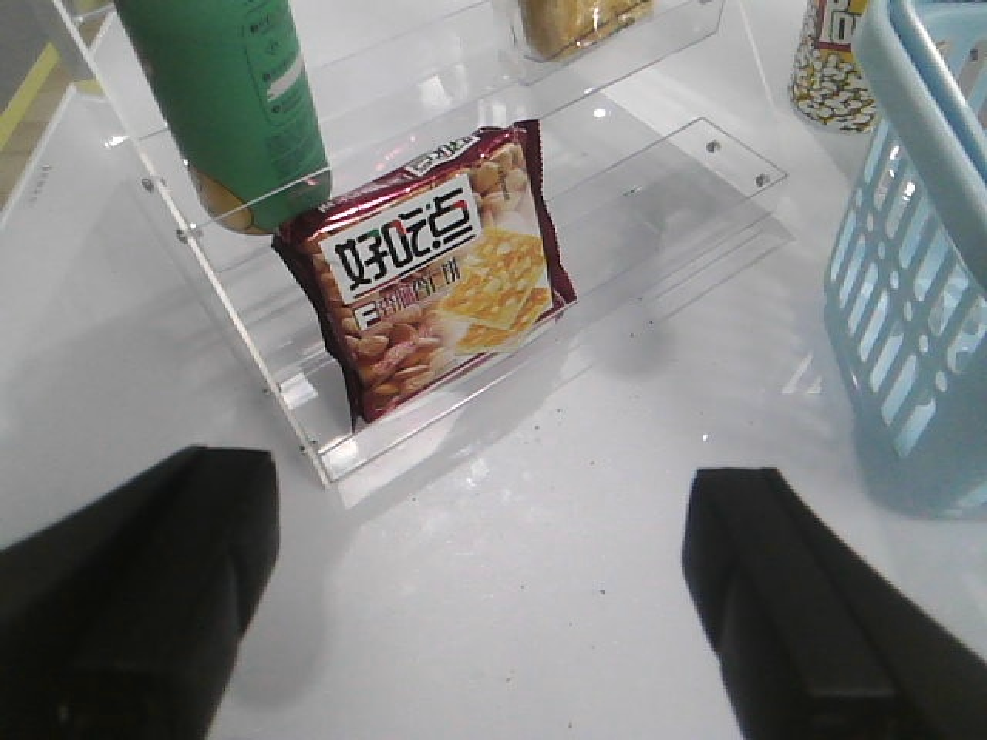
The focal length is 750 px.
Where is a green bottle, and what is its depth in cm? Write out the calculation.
Location: (224, 68)
Edge pixels: (169, 122), (307, 87)
Span in pixels = √((307 - 169)² + (122 - 87)²) = 142 px
Actual span ≈ 6.1 cm
Depth = focal length × actual span / span in pixels = 750 × 6.1 / 142 = 32.2 cm
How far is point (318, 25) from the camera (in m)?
0.67
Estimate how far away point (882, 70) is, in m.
0.31
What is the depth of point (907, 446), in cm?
36.1
